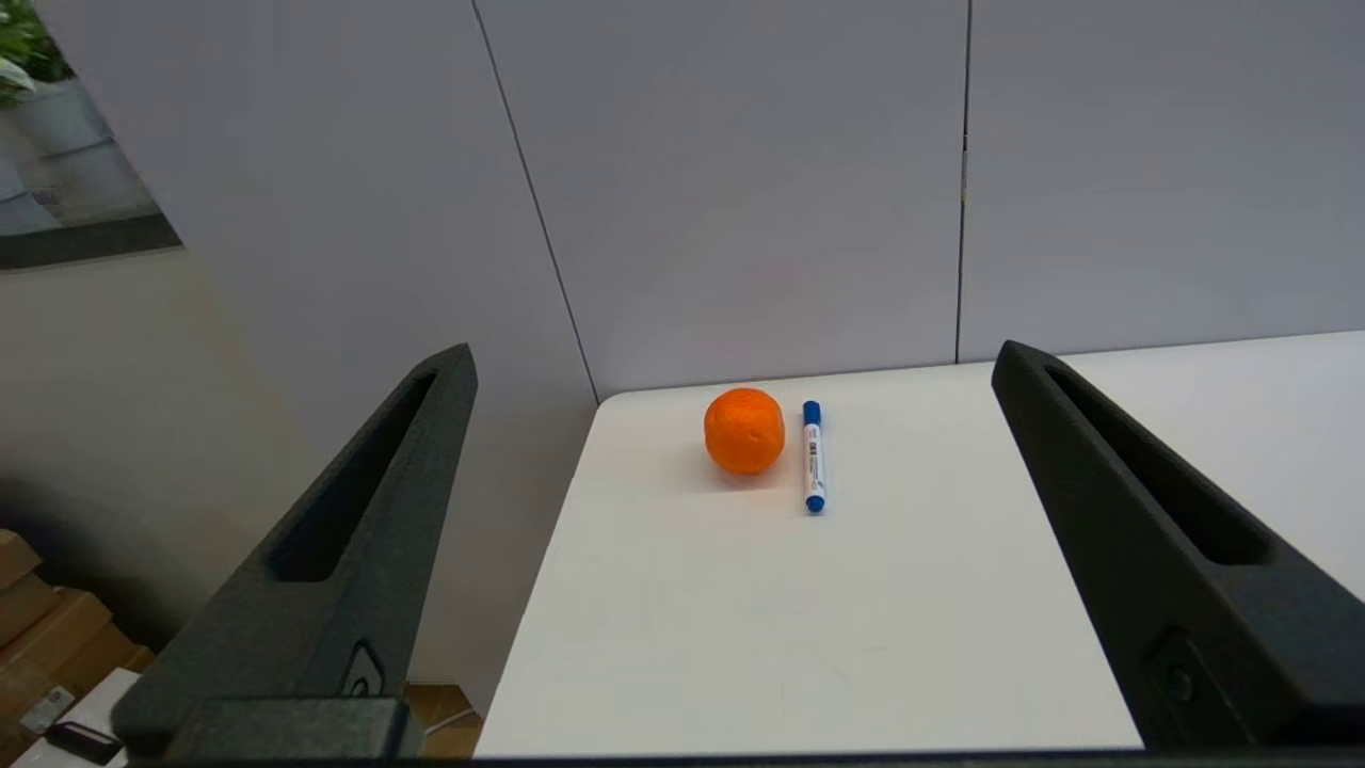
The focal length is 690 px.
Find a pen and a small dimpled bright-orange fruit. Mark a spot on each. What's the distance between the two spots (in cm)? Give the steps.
Pen: pixel (813, 406), depth ~ 68.7 cm
Small dimpled bright-orange fruit: pixel (747, 433), depth ~ 60.5 cm
Gap in the image plane ~ 7.6 cm
Depth gap = 68.7 - 60.5 = 8.2 cm
Total distance = sqrt(gap in the image plane**2 + depth gap**2) = sqrt(7.6**2 + 8.2**2) = 11.2 cm
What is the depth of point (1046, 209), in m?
0.63
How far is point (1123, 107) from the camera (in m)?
0.57
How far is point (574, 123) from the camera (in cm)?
62.1
